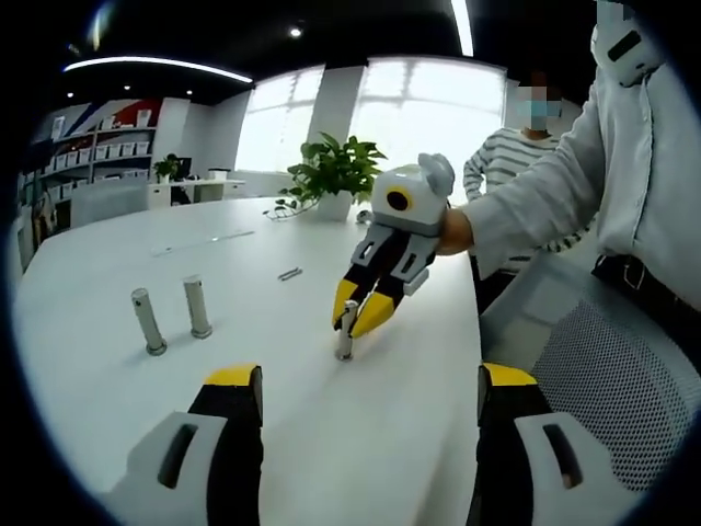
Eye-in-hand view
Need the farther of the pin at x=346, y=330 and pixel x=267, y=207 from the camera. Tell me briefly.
I think pixel x=267, y=207.
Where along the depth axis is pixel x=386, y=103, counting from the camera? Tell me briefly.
It's 2.30m away.
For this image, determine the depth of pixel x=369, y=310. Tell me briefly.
0.20m.
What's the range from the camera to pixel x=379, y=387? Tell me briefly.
0.20m or so.
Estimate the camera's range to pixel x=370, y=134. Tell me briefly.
The depth is 2.48m.
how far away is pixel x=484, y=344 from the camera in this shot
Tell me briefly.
About 0.34m.
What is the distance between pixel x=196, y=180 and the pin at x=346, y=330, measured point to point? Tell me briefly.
About 3.77m, straight-line.
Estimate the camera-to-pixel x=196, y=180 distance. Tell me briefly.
Its depth is about 2.61m.
